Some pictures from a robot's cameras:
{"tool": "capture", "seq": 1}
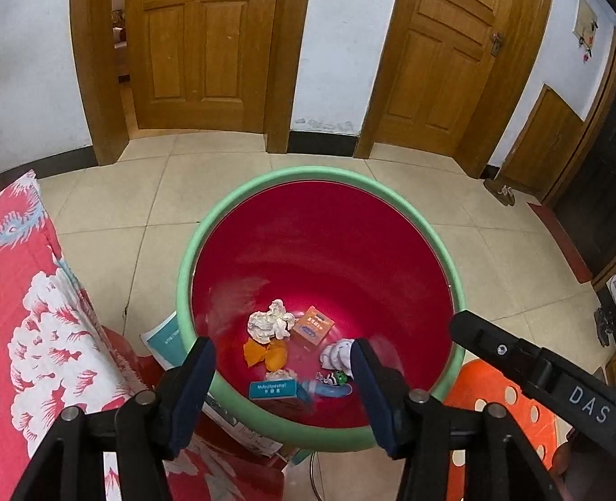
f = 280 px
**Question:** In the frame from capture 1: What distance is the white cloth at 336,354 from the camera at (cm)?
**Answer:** Depth: 36.4 centimeters.

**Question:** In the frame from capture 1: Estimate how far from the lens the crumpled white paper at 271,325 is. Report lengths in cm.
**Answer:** Roughly 39.4 centimeters.

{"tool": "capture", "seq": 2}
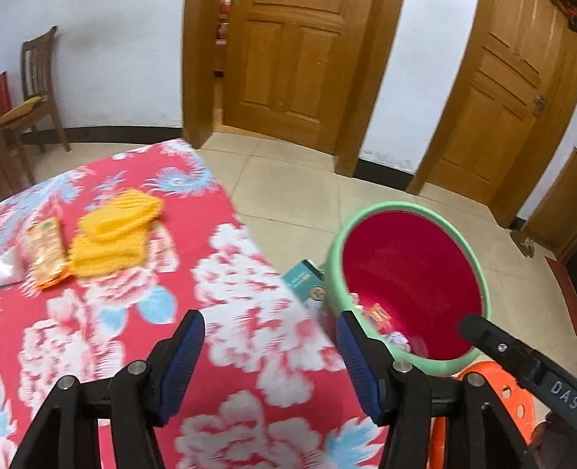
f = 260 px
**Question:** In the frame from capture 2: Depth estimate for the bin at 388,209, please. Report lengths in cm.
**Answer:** I'd say 36.0 centimeters.

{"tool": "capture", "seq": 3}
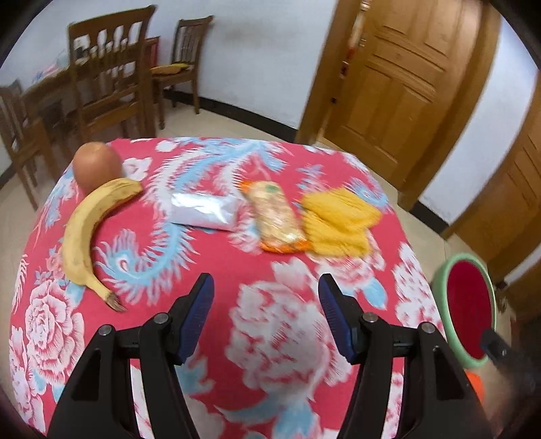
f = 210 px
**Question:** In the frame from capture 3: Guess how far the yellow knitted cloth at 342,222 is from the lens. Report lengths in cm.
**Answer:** 22.0 centimeters.

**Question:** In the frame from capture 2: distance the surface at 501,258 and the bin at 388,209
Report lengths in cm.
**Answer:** roughly 146.7 centimeters

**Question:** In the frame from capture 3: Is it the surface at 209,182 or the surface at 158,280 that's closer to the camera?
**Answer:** The surface at 158,280, it seems.

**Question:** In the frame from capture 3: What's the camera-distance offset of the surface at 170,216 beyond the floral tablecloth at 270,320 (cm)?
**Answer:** Around 4.7 centimeters deeper.

